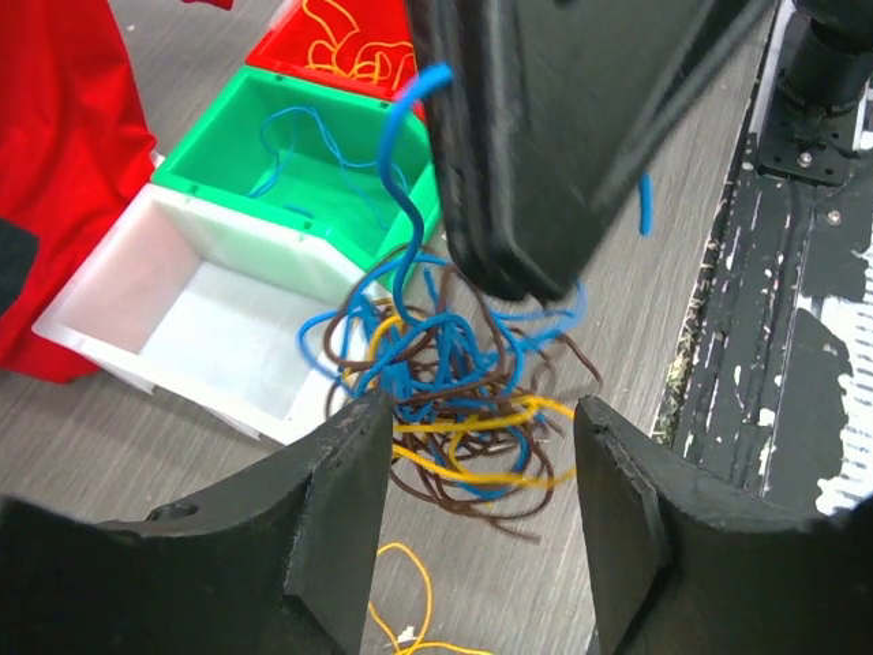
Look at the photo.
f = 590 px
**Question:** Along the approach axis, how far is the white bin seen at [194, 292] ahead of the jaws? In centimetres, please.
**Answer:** ~22.9 cm.

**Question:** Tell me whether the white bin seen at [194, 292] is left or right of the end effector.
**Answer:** Left.

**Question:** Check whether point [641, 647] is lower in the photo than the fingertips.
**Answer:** Yes.

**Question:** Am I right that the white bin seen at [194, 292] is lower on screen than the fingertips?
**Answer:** No.

